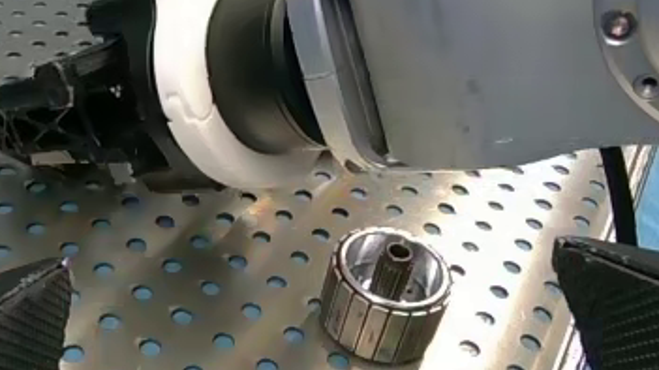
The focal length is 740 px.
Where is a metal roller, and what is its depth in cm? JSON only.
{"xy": [385, 290], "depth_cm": 20.3}
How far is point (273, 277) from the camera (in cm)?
23.4
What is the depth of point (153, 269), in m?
0.23
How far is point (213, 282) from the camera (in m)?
0.23
